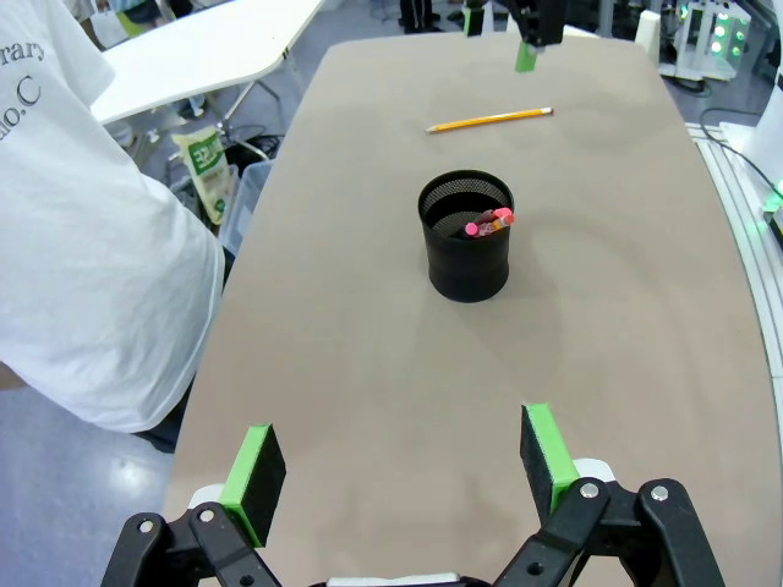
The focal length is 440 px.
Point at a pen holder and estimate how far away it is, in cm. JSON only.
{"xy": [469, 268], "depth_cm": 38.8}
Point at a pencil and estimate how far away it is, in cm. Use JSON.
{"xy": [540, 110], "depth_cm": 55.7}
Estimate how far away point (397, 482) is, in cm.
35.8
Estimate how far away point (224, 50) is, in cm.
87.2
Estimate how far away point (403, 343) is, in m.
0.42
